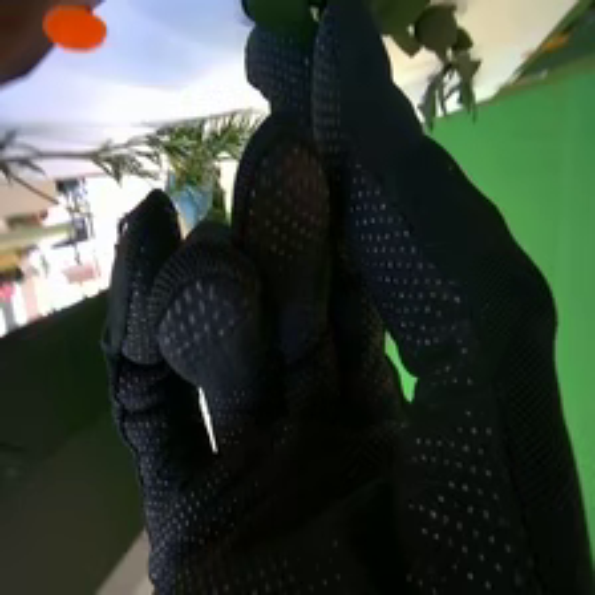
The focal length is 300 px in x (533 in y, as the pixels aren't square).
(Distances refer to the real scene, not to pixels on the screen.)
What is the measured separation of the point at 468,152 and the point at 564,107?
0.19 m

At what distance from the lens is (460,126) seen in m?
0.77

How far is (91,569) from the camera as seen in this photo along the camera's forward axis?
623 millimetres

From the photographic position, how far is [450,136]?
0.78 m

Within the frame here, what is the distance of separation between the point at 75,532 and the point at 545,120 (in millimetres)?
1151

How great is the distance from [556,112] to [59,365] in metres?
1.13

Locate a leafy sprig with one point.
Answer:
(439, 27)

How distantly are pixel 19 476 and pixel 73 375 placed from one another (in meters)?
0.12

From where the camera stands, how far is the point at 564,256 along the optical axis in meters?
0.71

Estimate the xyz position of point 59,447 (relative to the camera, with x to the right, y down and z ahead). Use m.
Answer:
(-0.484, 0.172, 0.598)

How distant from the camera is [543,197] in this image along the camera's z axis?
709 millimetres

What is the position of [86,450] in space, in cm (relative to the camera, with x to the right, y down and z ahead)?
(-45.3, 18.5, 62.9)

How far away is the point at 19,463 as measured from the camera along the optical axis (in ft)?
1.83

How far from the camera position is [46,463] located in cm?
58.3

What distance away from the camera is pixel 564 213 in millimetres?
698
